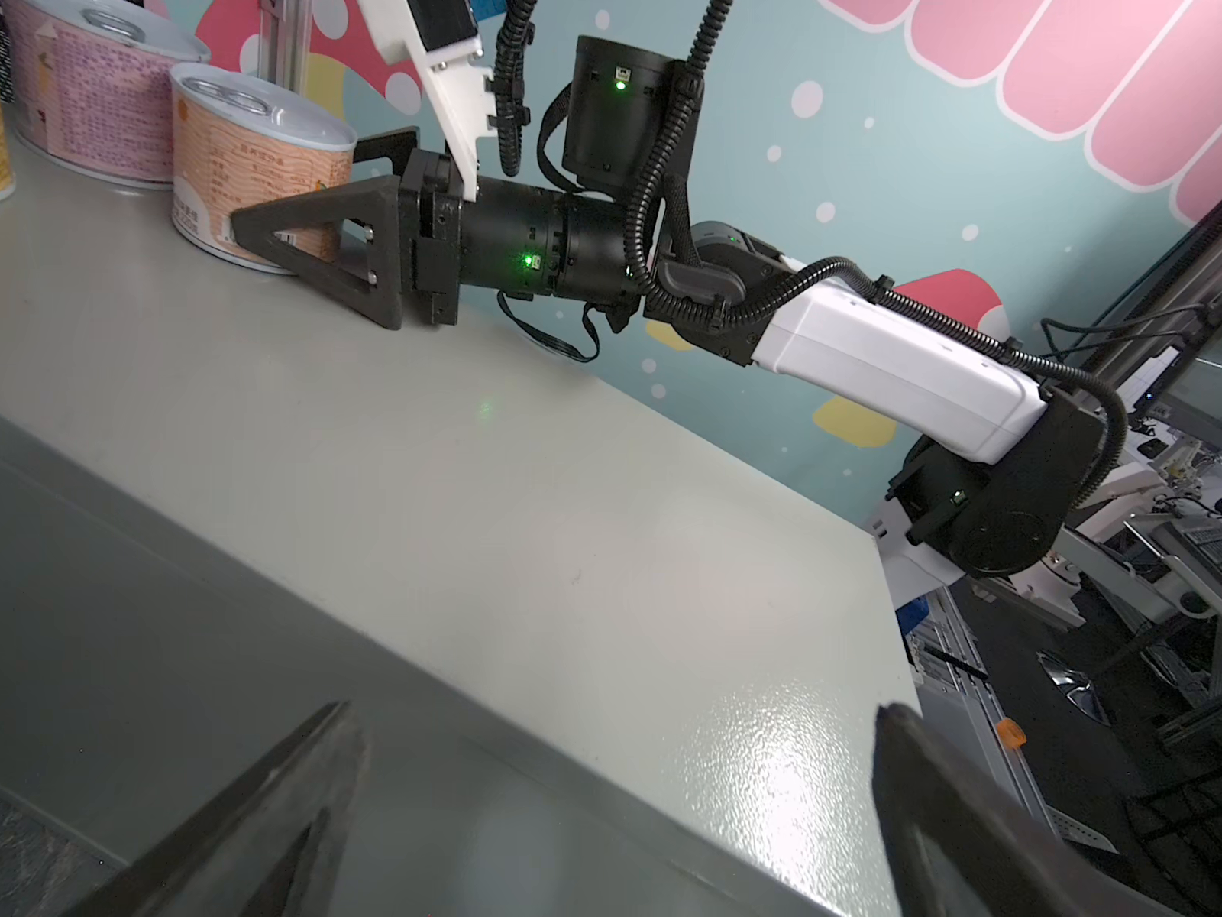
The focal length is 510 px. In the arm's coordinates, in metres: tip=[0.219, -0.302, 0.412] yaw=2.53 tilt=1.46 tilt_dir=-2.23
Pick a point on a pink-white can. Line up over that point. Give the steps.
Pink-white can: at (95, 52)
Where the gripper would land: (521, 860)
Gap right in the image: about -0.251 m
Gap up in the image: about 0.233 m
Image right, in the arm's axes = (cos(yaw), sin(yaw)) = (cos(2.53), sin(2.53)) = (-0.819, 0.574)
Image up, in the arm's axes = (-sin(yaw), cos(yaw)) = (-0.574, -0.819)
Move = gap right * image right + gap up * image up = -0.251 * (-0.819, 0.574) + 0.233 * (-0.574, -0.819) = (0.072, -0.335) m
Target = tip + move = (0.219, -0.302) + (0.072, -0.335) = (0.291, -0.637) m
Length of the move = sqrt(0.072^2 + (-0.335)^2) = 0.343 m
Lined up before moving (within 0.02 m)? 0.343 >= 0.02, so no
